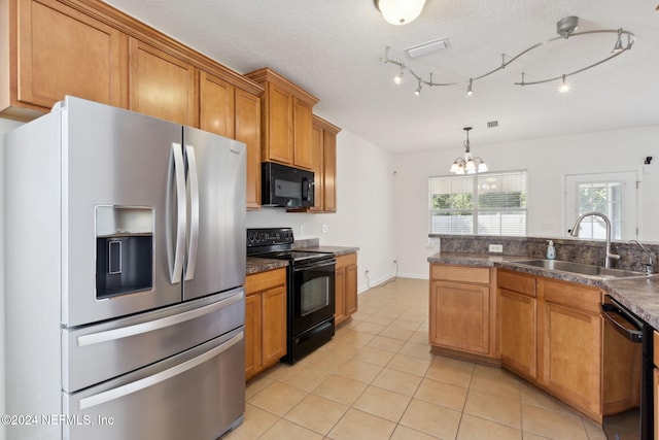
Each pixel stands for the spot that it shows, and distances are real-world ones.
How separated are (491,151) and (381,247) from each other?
8.98ft

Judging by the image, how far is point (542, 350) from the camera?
2223mm

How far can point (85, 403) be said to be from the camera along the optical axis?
122cm

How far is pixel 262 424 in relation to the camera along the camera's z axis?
6.36 feet

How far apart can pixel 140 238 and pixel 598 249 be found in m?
3.07

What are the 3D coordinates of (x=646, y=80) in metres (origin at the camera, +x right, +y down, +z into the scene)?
(3.13, -1.38, 3.05)

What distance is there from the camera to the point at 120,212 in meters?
1.34

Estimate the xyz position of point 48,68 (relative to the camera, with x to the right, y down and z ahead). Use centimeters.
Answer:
(-137, -74, 151)

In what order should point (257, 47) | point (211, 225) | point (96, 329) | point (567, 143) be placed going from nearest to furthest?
point (96, 329) < point (211, 225) < point (257, 47) < point (567, 143)

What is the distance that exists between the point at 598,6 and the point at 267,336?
125 inches

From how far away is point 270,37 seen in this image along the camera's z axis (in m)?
2.28

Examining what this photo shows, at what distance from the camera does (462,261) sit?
106 inches

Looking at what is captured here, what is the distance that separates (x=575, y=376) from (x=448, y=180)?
15.3 ft

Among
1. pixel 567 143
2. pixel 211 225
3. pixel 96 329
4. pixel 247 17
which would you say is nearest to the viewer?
pixel 96 329

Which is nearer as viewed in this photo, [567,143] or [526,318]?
[526,318]

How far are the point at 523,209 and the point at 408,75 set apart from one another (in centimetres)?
402

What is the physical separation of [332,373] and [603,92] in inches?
160

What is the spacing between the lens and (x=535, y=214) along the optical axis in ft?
17.9

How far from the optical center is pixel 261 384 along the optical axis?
2393mm

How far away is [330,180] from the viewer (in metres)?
4.04

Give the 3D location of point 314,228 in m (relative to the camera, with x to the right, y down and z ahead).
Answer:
(-0.20, 0.11, 4.11)

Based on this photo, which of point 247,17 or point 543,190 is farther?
point 543,190

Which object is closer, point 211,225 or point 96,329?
point 96,329
